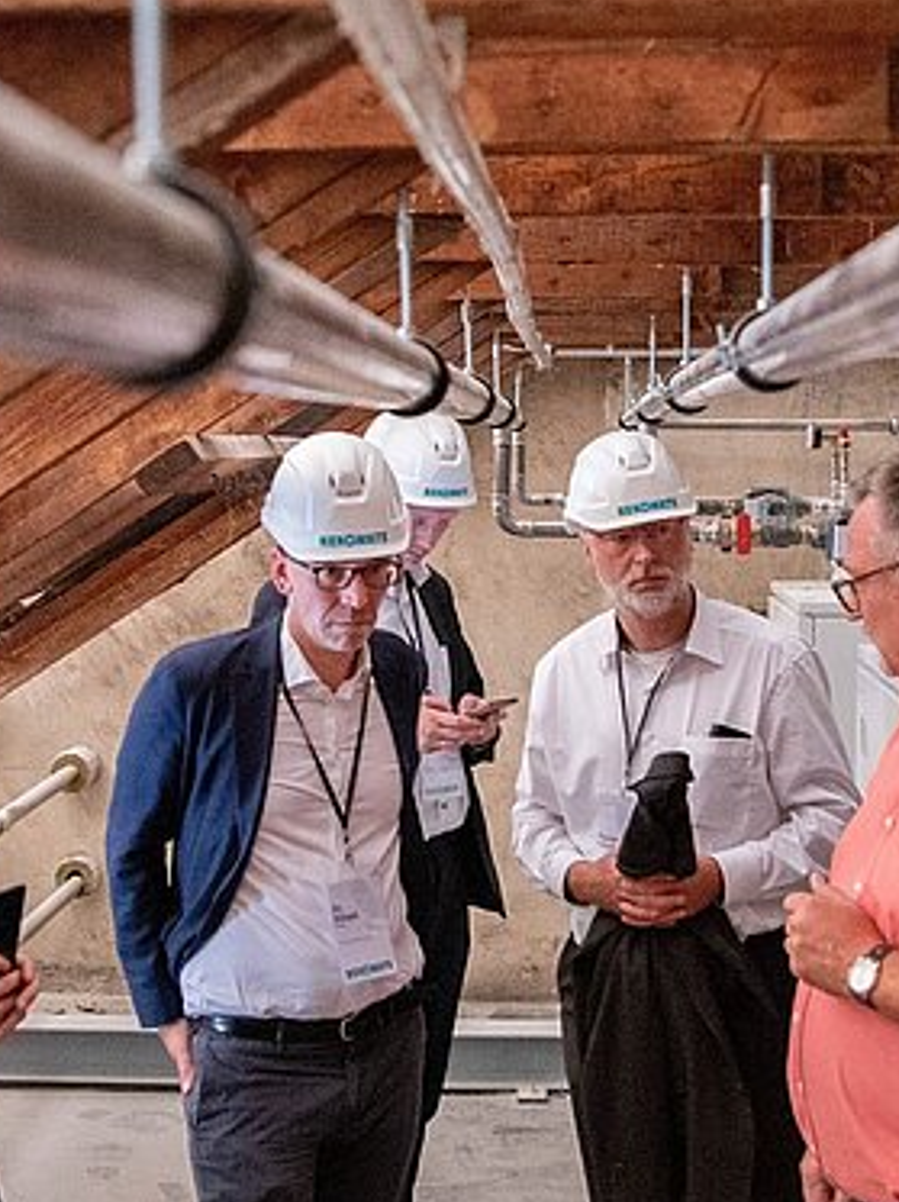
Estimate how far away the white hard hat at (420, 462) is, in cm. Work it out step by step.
Endpoints: (366, 440), (468, 440)
Real size: about 24.7 cm
Size in the image = 468 - 366 = 102 px
Focal length: about 1910 px
Distance from the camera = focal length * real size / size in the image = 1910 * 24.7 / 102 = 462.5 cm
